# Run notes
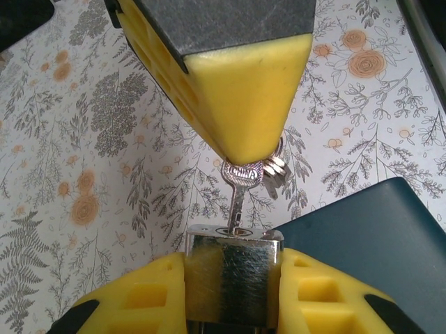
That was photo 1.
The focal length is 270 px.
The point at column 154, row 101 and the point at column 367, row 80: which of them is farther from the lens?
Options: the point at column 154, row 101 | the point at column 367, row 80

the point at column 154, row 101

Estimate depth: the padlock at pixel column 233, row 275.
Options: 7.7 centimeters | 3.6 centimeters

7.7 centimeters

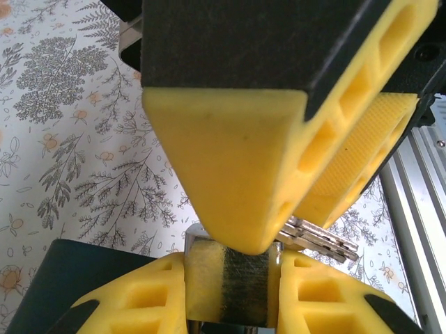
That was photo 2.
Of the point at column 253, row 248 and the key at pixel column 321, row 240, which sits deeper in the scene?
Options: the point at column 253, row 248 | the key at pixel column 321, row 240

the key at pixel column 321, row 240

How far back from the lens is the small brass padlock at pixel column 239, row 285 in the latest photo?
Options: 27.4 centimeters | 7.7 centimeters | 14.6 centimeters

7.7 centimeters

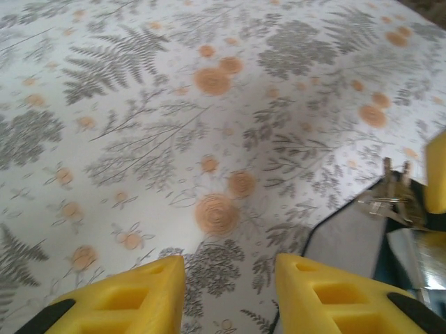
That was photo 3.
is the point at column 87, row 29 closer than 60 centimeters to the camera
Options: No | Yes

Yes

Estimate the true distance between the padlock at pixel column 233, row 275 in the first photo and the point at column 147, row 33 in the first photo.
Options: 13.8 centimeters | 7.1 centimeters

7.1 centimeters

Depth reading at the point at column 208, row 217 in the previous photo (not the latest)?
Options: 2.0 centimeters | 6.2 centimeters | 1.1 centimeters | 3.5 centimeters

6.2 centimeters

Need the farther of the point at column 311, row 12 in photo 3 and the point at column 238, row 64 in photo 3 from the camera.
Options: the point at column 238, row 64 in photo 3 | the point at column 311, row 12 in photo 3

the point at column 311, row 12 in photo 3

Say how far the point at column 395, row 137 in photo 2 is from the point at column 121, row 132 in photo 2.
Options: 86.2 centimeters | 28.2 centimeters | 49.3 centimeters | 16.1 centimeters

28.2 centimeters

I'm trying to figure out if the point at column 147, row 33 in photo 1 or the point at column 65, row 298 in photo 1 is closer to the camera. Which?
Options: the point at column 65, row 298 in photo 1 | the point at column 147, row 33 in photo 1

the point at column 147, row 33 in photo 1

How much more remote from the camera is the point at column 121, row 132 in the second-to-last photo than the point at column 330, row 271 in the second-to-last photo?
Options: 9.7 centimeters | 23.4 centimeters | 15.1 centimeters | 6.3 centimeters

23.4 centimeters

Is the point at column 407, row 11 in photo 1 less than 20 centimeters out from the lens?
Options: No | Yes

No

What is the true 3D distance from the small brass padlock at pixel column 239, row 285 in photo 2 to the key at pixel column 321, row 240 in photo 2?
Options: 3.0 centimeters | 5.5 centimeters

3.0 centimeters

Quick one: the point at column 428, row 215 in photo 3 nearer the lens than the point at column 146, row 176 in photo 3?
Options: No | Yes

Yes

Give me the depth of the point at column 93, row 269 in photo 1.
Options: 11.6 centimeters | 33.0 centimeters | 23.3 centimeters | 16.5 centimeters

33.0 centimeters

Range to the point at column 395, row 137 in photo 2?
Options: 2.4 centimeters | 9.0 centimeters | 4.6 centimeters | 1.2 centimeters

9.0 centimeters

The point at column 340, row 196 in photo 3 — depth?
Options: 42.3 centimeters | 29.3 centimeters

29.3 centimeters

